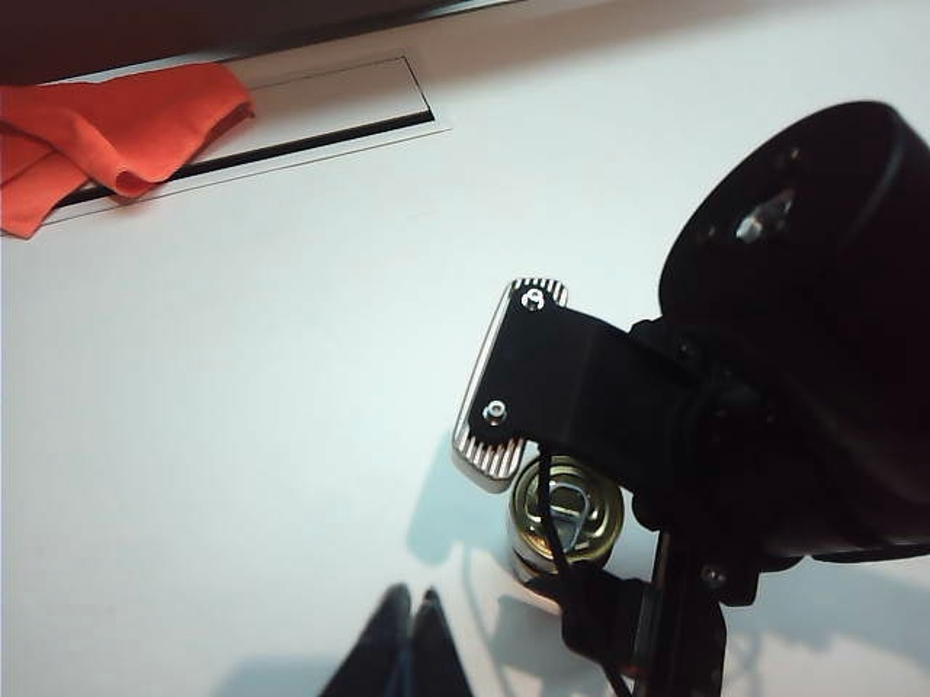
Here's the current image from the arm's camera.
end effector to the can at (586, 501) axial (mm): 174
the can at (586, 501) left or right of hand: right
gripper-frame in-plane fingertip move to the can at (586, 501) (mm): 59 right; 135 down
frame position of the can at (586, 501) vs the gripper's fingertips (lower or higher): higher
